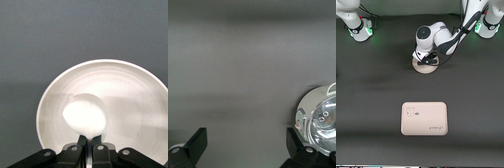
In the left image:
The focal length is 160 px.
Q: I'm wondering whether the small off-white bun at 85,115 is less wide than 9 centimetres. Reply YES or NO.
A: YES
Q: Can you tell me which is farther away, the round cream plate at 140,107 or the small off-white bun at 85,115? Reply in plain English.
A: Between the small off-white bun at 85,115 and the round cream plate at 140,107, the one that lies farther from the camera is the round cream plate.
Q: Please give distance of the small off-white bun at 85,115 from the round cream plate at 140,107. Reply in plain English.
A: Taking depth into account, the small off-white bun at 85,115 and the round cream plate at 140,107 are 11.6 centimetres apart.
